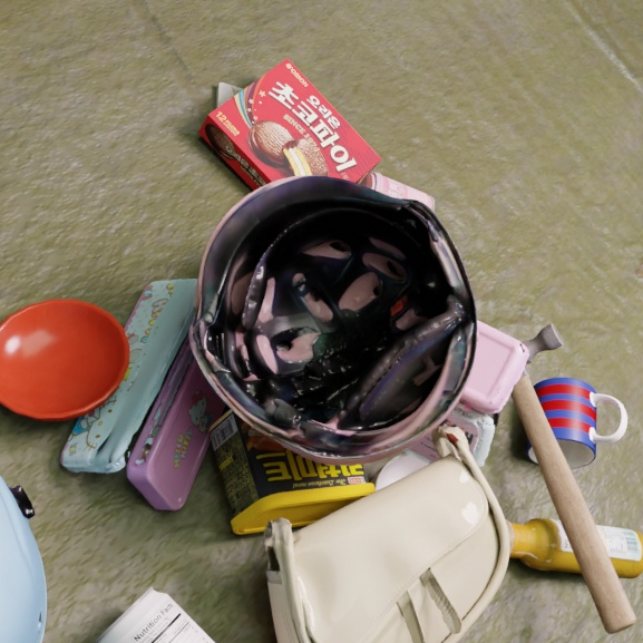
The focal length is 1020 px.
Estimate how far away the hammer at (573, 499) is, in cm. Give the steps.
Edge pixels: (528, 342), (608, 632)
Real size across the line of sight ≈ 30.7 cm
Apparent size = √((608 − 528)² + (632 − 342)²) = 301 px
Distance = focal length × real size ÷ apparent size = 1020 × 30.7 ÷ 301 = 104.0 cm
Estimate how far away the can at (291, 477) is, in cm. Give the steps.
Edge pixels: (221, 481), (372, 482)
Real size across the line of sight ≈ 13.8 cm
Apparent size = √((372 − 221)² + (482 − 481)²) = 151 px
Distance = focal length × real size ÷ apparent size = 1020 × 13.8 ÷ 151 = 93.2 cm
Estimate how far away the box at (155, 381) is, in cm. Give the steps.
Edge pixels: (193, 278), (108, 473)
Real size across the line of sight ≈ 19.5 cm
Apparent size = √((193 − 108)² + (473 − 278)²) = 213 px
Distance = focal length × real size ÷ apparent size = 1020 × 19.5 ÷ 213 = 93.4 cm
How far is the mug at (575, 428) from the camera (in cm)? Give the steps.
Edge pixels: (547, 378), (588, 464)
Real size across the line of sight ≈ 10.4 cm
Apparent size = √((588 − 547)² + (464 − 378)²) = 95 px
Distance = focal length × real size ÷ apparent size = 1020 × 10.4 ÷ 95 = 111.7 cm
